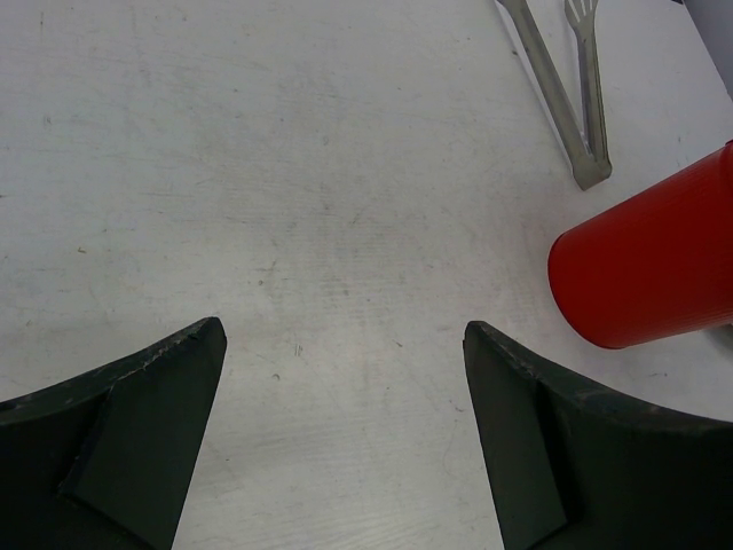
d(the surface at (165, 251), the lunch box at (653, 268)): 30 cm
depth of the surface at (695, 452): 5 cm
lens-to-lunch box at (653, 268) distance: 28 cm
the surface at (635, 323) distance from viewpoint: 31 cm
true distance the surface at (77, 155) to the surface at (635, 323): 37 cm
the surface at (165, 251) camera distance: 25 cm
estimated depth of the surface at (77, 155): 25 cm
